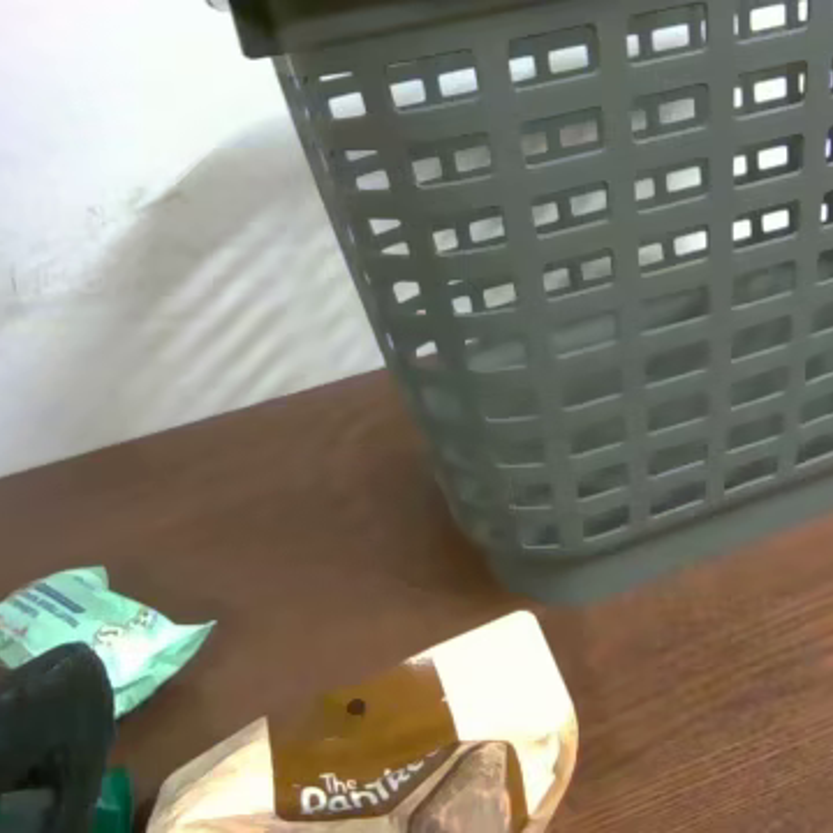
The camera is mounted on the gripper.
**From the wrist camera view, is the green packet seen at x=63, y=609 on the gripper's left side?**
yes

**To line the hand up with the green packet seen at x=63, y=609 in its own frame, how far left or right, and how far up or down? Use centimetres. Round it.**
left 21 cm, down 16 cm

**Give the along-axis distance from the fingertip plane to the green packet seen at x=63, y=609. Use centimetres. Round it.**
around 20 cm

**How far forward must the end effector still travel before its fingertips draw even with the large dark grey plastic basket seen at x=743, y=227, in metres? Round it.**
around 0.20 m

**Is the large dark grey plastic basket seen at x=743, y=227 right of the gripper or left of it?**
right

